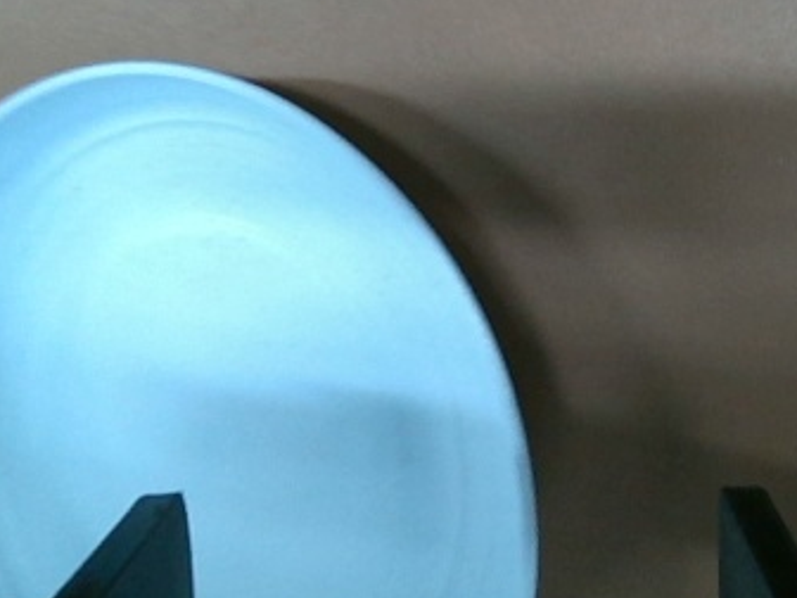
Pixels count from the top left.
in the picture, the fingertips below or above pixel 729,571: above
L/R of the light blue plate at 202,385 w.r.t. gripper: left
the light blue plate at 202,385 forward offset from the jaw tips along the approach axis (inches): 3
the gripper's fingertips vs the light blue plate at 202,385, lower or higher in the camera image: lower
